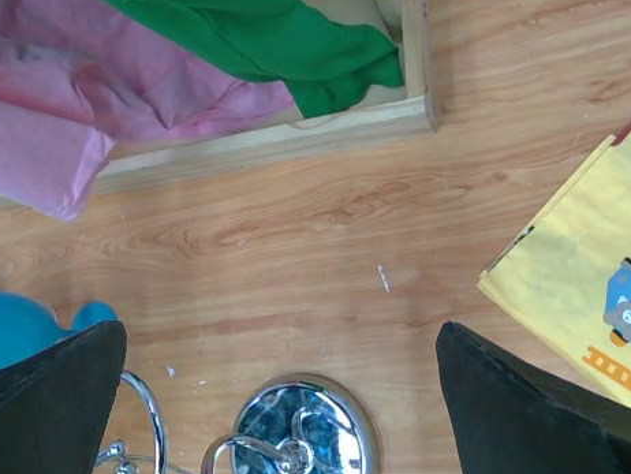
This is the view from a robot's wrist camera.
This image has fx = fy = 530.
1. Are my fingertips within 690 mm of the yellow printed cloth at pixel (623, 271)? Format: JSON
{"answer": true}
